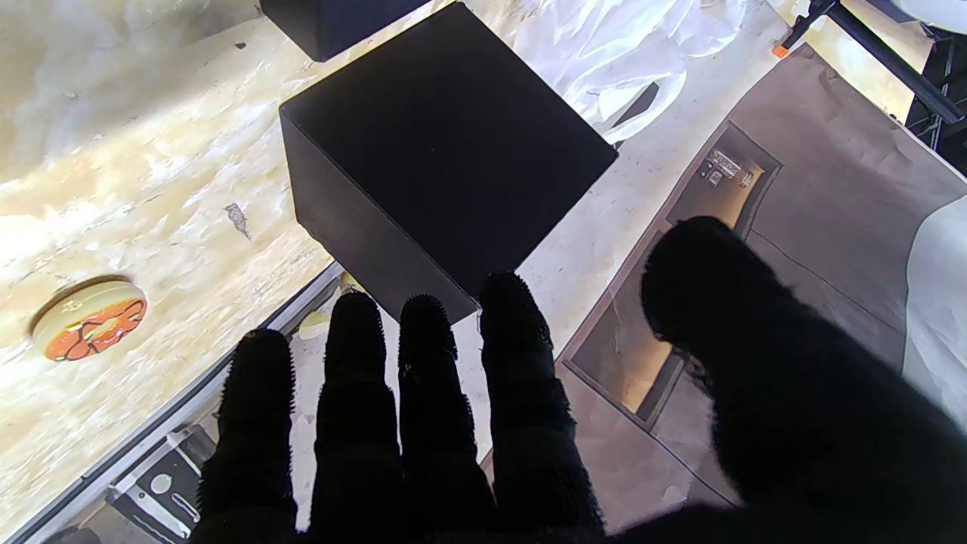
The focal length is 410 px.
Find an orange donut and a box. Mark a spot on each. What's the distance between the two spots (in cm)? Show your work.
Orange donut: at (90, 328), depth ≈ 19.9 cm
Box: at (446, 150), depth ≈ 22.4 cm
Difference in the image plane ≈ 19.7 cm
Depth difference = 22.4 - 19.9 = 2.5 cm
Total distance = √(difference in the image plane² + depth difference²) = √(19.7² + 2.5²) = 19.9 cm
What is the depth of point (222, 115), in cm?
18.3
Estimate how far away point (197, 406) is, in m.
0.487
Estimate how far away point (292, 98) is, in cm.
21.0
